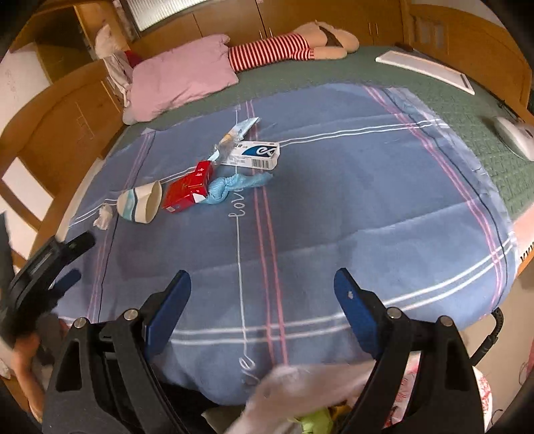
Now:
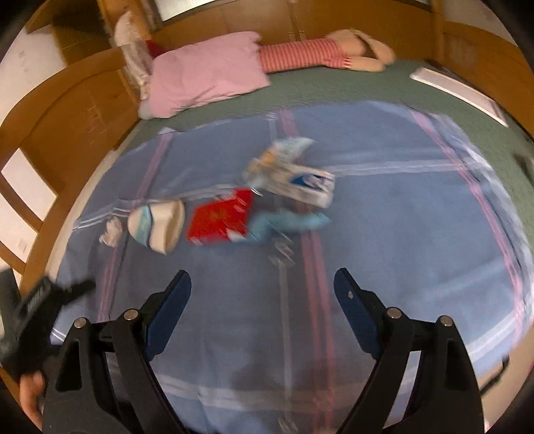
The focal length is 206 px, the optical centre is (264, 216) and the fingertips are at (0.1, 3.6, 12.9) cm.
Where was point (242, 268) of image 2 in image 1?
[205, 223]
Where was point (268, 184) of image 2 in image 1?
[228, 159]
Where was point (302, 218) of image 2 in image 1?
[252, 179]
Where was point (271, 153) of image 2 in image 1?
[230, 134]
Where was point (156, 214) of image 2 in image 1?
[139, 194]
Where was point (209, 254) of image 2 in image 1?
[180, 217]
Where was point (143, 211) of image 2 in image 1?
[129, 193]
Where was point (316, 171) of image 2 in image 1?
[265, 143]
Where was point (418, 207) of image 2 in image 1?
[363, 161]
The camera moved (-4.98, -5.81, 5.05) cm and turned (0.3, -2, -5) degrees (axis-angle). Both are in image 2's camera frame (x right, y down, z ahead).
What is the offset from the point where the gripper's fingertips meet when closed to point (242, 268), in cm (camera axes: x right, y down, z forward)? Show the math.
Match in image 1: (205, 223)
Lens distortion: small
With the camera's turn undone = (205, 223) rotated by (-0.3, 2, 5) degrees = (212, 219)
Parallax in y = 219 − 268 = -49 px
Pixels from centre = 219 − 216 = 3 px
Depth = (focal length × move down − pixels from centre × move ahead) ÷ parallax = (206 × (-5.81) − 3 × 5.05) ÷ (-49) = (-1196.86 − 15.15) ÷ (-49) = -1212.01 ÷ (-49) = 24.7 cm
Right of the camera = (x − centre x) × depth ÷ focal length = (242 − 264) × 24.7 ÷ 206 = -2.6 cm
Down from the camera = (y − centre y) × depth ÷ focal length = (268 − 216) × 24.7 ÷ 206 = 6.2 cm
From the fingertips = (right, down, depth) − fingertips = (-2.6, 6.2, 24.7) − (0.1, 3.6, 12.9) = (-2.7, 2.6, 11.8) cm
Would the fingertips close on that exact spot? no
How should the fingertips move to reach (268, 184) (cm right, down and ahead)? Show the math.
Match in image 1: (228, 159)
Lens distortion: small
With the camera's turn undone = (228, 159) rotated by (-0.3, 2, 5) degrees = (240, 158)
Parallax in x = 240 − 268 = -28 px
Pixels from centre = 240 − 264 = -24 px
Depth = (focal length × move right − pixels from centre × move ahead) ÷ parallax = (206 × (-4.98) − (-24) × 5.05) ÷ (-28) = (-1025.88 − (-121.2)) ÷ (-28) = -904.68 ÷ (-28) = 32.3 cm
Right of the camera ≈ 0.6 cm
Down from the camera ≈ -5.2 cm
From the fingertips = (right, down, depth) − fingertips = (0.6, -5.2, 32.3) − (0.1, 3.6, 12.9) = (0.5, -8.8, 19.4) cm
Would the fingertips close on that exact spot? no
